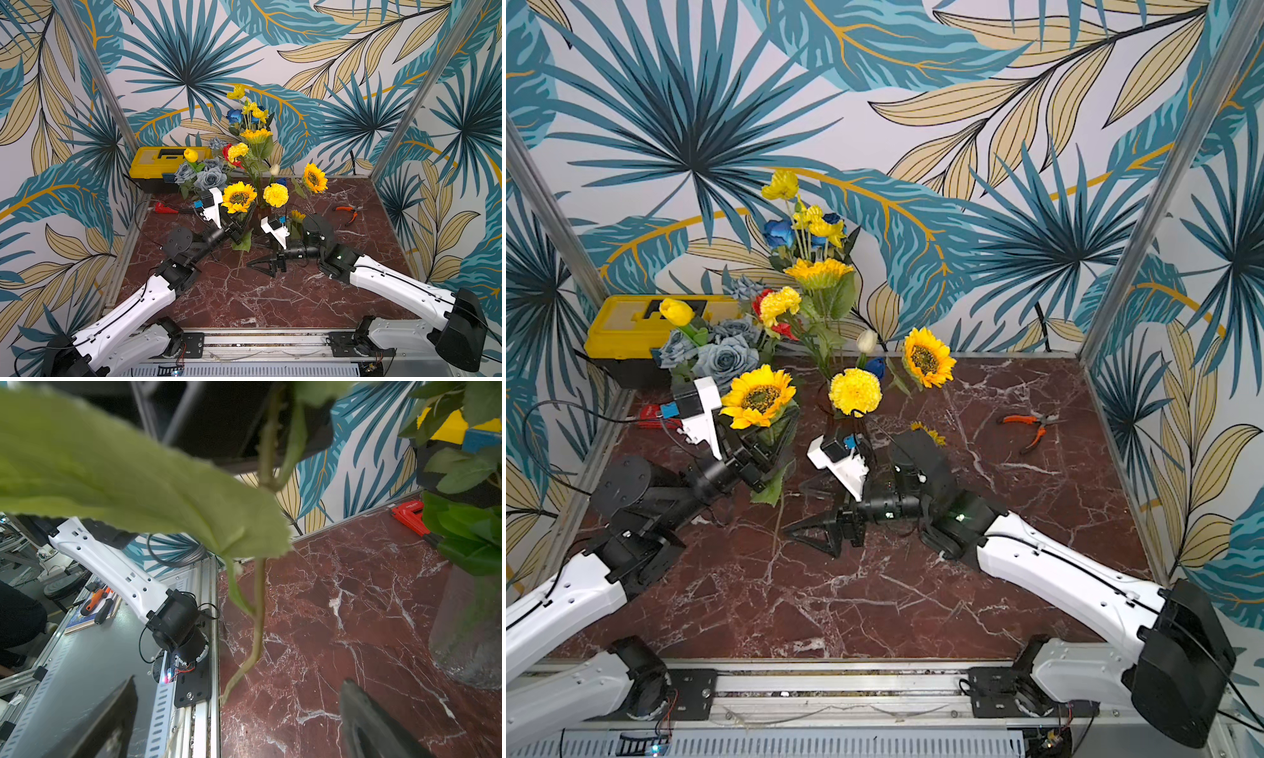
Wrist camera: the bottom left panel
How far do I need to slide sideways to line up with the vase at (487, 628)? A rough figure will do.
26 centimeters to the right

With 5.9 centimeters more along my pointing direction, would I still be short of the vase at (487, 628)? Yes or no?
Yes

